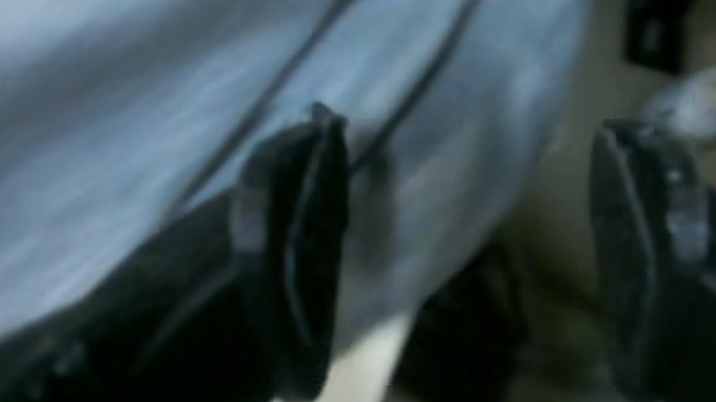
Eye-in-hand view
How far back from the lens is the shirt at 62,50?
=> Its depth is about 18.3 centimeters.
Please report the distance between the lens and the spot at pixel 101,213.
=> I'd say 18.3 centimeters.
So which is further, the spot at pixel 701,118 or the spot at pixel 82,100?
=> That would be the spot at pixel 701,118.
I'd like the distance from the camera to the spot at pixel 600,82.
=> It's 102.3 centimeters away.
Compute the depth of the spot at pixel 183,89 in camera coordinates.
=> Approximately 18.7 centimeters.
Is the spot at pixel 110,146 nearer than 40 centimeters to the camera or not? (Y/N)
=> Y
